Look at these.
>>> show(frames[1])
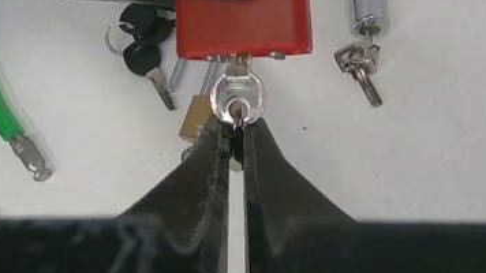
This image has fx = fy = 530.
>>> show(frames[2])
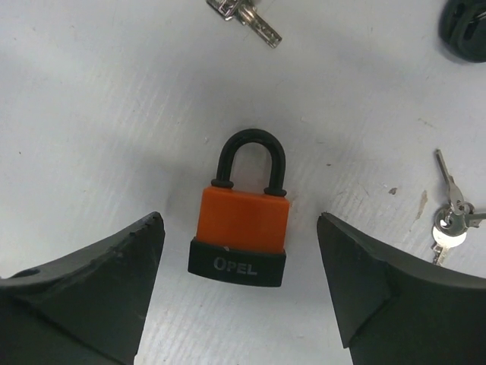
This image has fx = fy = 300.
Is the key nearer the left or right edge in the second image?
Right.
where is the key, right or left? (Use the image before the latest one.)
Left.
